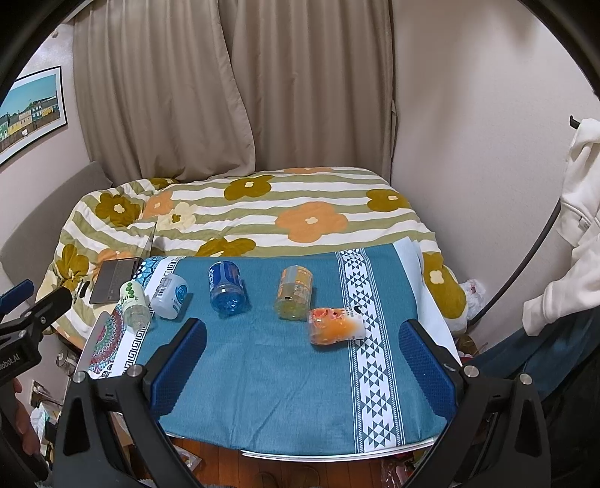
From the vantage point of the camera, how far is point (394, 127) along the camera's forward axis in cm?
116.7

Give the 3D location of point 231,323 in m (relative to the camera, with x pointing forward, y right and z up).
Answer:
(0.390, -0.124, -0.120)

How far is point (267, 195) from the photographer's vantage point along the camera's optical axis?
1.082m

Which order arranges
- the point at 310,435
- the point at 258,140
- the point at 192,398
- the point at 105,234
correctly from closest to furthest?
the point at 310,435, the point at 192,398, the point at 105,234, the point at 258,140

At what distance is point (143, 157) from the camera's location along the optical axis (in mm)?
1214

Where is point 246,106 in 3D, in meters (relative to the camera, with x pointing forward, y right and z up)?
(1.118, -0.319, 0.879)

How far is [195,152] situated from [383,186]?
117.5cm

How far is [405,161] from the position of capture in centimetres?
116.6

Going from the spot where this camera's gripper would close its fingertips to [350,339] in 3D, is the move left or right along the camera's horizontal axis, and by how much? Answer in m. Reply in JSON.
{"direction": "right", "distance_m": 0.075}

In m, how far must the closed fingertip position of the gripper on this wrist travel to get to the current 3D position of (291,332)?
0.261

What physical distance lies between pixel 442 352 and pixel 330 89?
1.462 meters

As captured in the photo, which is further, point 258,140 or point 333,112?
point 258,140

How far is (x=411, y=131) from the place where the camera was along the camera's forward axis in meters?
1.023

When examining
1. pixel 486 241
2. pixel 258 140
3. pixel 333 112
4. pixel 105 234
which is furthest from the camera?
pixel 258 140

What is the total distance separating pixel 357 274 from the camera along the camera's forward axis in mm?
462

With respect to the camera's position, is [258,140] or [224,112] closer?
[224,112]

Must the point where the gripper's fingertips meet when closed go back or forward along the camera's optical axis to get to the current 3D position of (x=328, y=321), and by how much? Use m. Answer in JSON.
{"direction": "forward", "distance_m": 0.195}

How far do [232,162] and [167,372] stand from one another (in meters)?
1.464

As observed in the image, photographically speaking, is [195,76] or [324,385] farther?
[195,76]

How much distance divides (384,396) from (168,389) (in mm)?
314

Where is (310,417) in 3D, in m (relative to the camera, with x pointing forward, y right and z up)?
(0.264, 0.013, -0.224)

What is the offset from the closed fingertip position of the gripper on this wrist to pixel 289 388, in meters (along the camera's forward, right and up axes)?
(0.170, -0.018, -0.158)

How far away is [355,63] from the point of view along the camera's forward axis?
99.8 centimetres

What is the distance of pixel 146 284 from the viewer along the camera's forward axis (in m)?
0.463

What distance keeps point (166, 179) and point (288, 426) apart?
167.3 centimetres

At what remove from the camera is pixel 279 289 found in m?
0.381

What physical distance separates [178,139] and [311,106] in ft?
2.861
